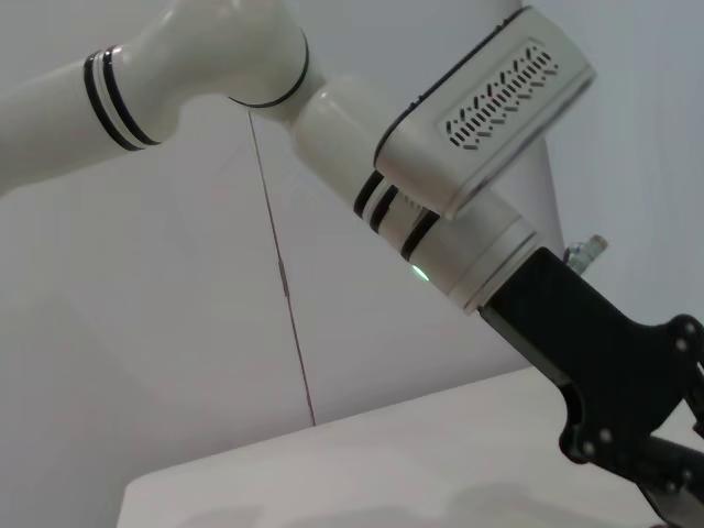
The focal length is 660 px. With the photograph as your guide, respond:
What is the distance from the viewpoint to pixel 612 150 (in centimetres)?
73.8

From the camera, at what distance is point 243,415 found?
2.555ft

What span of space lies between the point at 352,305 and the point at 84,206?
1.041ft

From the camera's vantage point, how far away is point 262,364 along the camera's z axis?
779mm

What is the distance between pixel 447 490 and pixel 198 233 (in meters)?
0.387

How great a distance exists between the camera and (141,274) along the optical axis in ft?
2.425

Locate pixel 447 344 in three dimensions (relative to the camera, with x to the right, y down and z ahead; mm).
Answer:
(110, 99, 834)

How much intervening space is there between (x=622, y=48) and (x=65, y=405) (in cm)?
70.2

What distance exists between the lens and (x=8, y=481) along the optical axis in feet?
2.391

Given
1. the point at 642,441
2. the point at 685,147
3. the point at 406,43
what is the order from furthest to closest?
the point at 406,43 > the point at 685,147 > the point at 642,441

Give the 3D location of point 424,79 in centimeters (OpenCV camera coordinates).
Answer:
(7.7, -22.2, 79.7)

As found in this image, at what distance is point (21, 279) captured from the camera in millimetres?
714

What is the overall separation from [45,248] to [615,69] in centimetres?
63.2

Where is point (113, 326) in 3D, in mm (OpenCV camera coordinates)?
(-270, 67, 738)

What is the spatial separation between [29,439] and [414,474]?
0.427 metres

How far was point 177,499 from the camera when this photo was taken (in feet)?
2.117

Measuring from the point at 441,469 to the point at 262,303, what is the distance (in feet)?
0.943

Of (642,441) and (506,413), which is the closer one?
(642,441)

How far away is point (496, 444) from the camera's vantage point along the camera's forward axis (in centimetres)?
63.9

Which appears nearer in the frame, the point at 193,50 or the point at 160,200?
the point at 193,50

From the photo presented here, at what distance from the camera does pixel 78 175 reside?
71.5 cm

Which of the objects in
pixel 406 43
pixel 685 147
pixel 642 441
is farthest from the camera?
pixel 406 43
